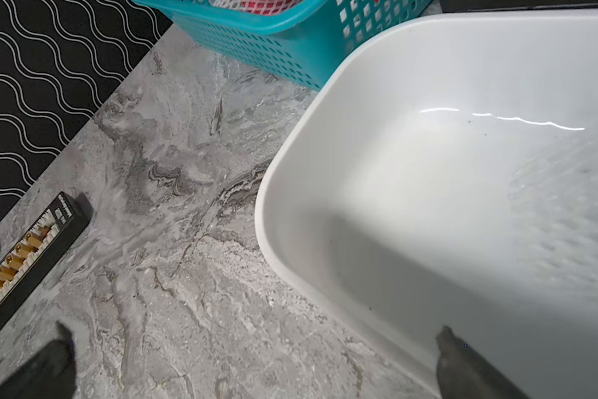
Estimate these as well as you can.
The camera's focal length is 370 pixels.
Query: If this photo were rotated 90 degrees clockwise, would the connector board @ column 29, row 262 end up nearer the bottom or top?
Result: Top
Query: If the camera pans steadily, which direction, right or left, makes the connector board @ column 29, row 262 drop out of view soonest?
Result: Right
